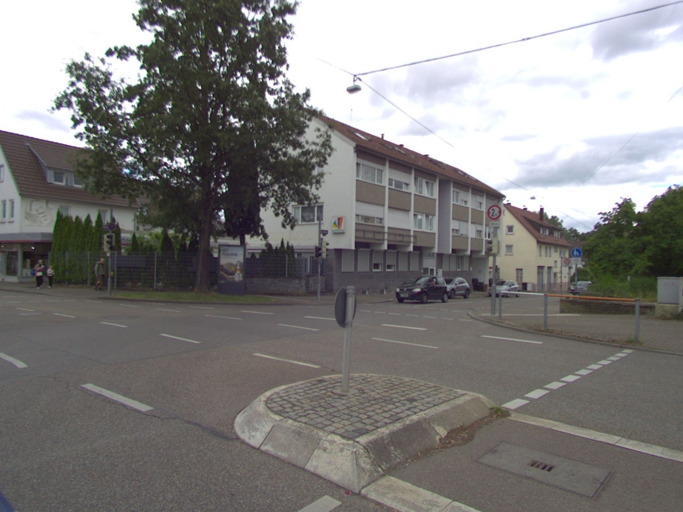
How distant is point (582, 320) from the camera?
14.7 meters

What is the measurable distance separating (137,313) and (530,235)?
56.4 m

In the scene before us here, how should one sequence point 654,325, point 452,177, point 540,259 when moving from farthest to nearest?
1. point 540,259
2. point 452,177
3. point 654,325

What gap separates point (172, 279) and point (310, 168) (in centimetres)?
1067

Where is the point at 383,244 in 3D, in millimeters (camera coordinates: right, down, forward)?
(3095, -832, 33182)

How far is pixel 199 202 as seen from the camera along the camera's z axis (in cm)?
2269

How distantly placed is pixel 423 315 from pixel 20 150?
1362 inches

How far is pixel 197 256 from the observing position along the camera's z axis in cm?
2114

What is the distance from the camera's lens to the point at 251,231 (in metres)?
25.3

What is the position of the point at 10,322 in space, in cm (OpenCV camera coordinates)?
(-852, 166, 1132)

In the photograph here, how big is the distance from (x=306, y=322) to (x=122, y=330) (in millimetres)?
4950

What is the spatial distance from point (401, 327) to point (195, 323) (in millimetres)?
5712

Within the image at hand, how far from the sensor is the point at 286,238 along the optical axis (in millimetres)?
33713

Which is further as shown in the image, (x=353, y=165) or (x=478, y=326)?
(x=353, y=165)

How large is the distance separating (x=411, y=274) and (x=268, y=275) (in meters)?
16.2

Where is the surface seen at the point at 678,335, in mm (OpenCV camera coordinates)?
(8176, 1877, 11181)

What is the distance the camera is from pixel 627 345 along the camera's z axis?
10031 mm

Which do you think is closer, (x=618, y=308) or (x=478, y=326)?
(x=478, y=326)

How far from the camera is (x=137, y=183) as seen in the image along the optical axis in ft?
76.1

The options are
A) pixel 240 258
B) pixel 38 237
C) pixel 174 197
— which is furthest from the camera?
pixel 38 237

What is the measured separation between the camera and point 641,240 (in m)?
22.8

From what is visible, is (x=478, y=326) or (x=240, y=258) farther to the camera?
(x=240, y=258)

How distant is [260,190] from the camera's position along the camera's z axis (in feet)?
68.3
